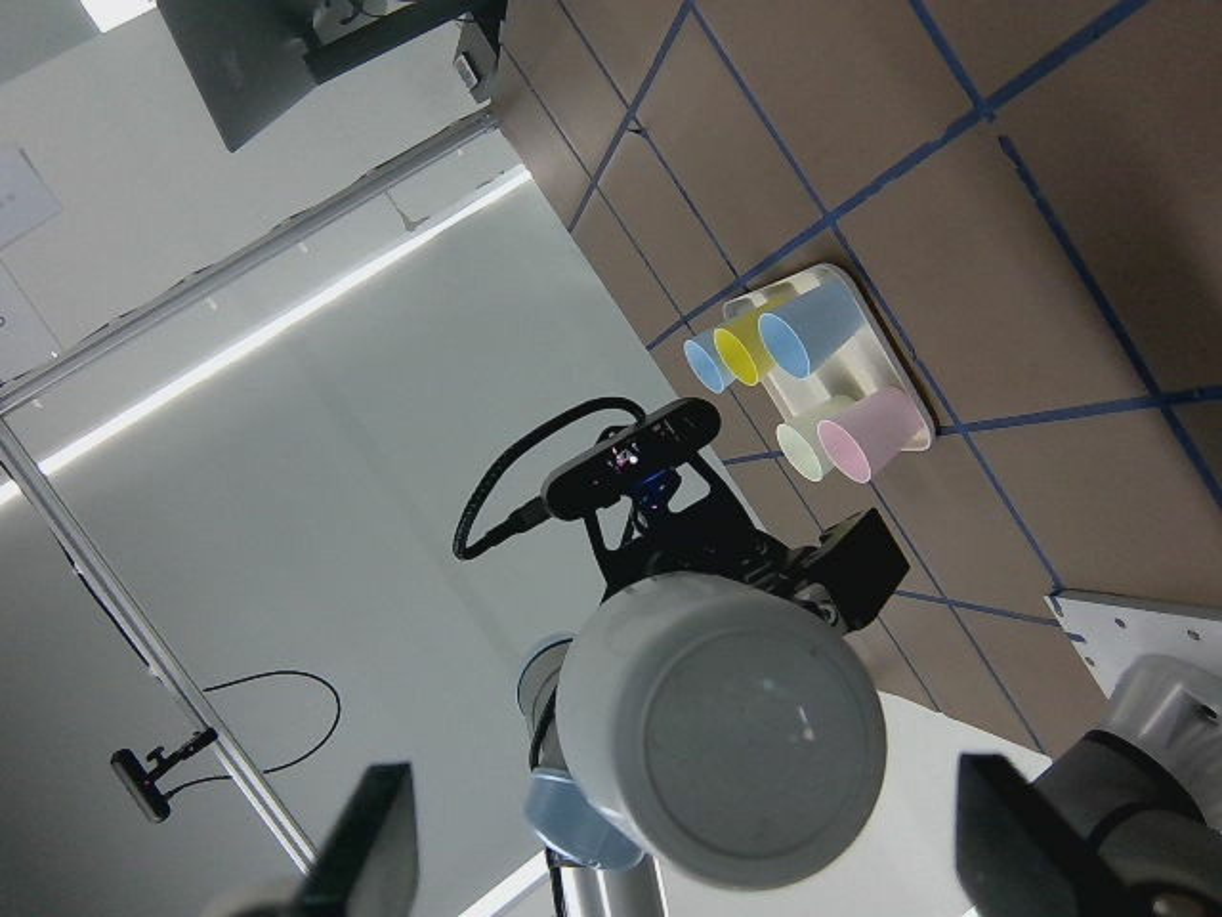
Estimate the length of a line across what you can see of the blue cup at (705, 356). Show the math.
Real size ≈ 7.9 cm
Edges: (696, 334), (720, 393)
Apparent size = √((720 − 696)² + (393 − 334)²) = 64 px
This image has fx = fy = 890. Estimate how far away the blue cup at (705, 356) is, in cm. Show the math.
Depth = focal length × real size ÷ apparent size = 890 × 7.9 ÷ 64 = 109.9 cm
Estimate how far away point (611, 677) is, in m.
0.18
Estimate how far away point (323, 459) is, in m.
2.49
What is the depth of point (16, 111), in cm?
237.9
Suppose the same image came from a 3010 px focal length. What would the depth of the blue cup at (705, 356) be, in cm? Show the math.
Depth = focal length × real size ÷ apparent size = 3010 × 7.9 ÷ 64 = 371.5 cm
